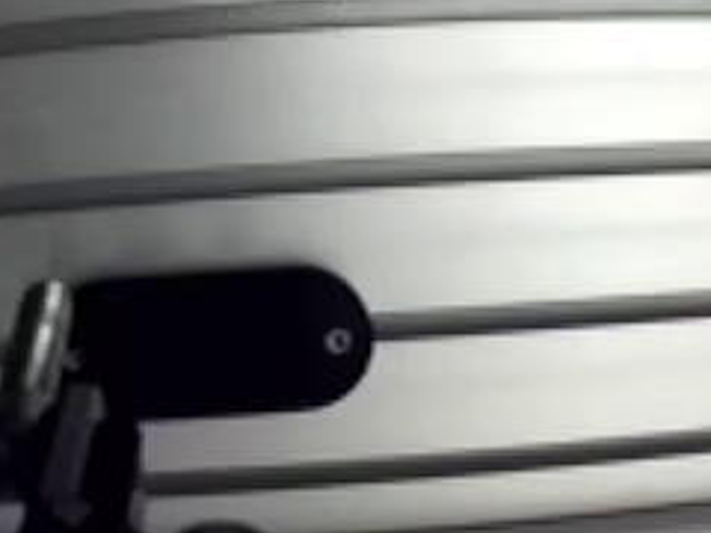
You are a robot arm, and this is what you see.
In this image, the depth of pixel 644,152 is roughly 363 mm.
The segment joining pixel 324,256 and pixel 232,190 has a length of 35 mm.
Along the camera's viewing axis, pixel 673,507 is 391 mm out.
Pixel 602,81 appears at a camera distance of 349 mm.
